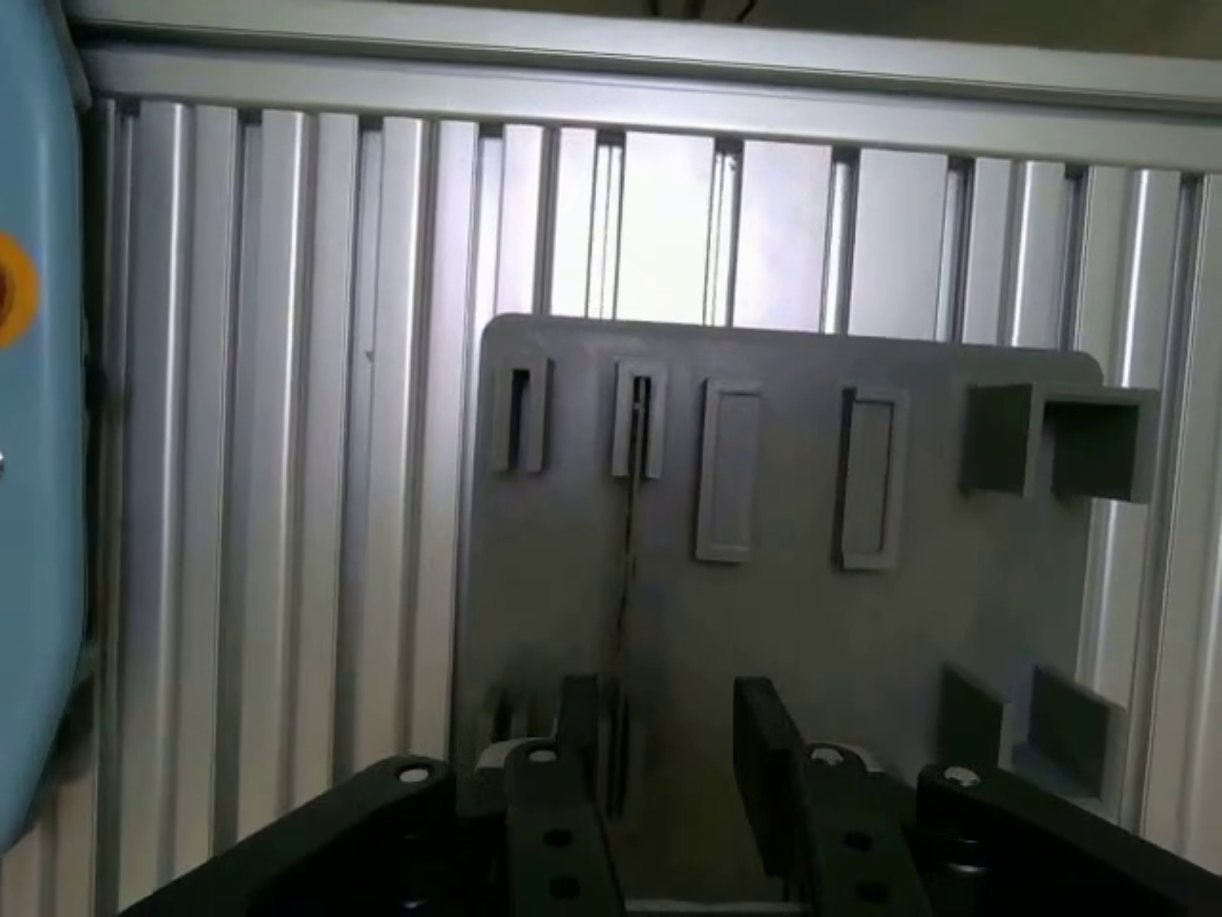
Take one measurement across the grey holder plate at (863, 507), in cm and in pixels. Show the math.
True size ≈ 20.7 cm
Edge pixels: (465, 595), (1078, 640)
Size in pixels = √((1078 - 465)² + (640 - 595)²) = 615 px
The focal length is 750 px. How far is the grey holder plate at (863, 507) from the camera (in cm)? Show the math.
Distance from the camera = focal length · true size / size in pixels = 750 · 20.7 / 615 = 25.2 cm
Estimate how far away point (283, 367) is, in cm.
25.1
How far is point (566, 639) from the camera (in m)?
0.25
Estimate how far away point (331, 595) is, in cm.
25.4
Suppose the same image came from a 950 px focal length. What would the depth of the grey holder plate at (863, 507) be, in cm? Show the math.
Distance from the camera = focal length · true size / size in pixels = 950 · 20.7 / 615 = 32.0 cm
